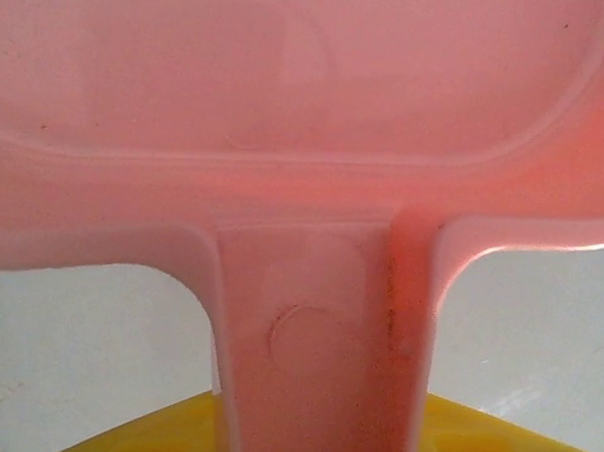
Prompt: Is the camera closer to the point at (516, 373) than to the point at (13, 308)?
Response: No.

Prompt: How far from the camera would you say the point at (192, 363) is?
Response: Approximately 29.3 centimeters.

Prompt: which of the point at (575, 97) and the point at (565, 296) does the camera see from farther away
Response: The point at (565, 296).

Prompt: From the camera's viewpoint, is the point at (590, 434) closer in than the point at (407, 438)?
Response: No.

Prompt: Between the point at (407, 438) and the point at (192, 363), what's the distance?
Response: Approximately 24.7 centimeters.

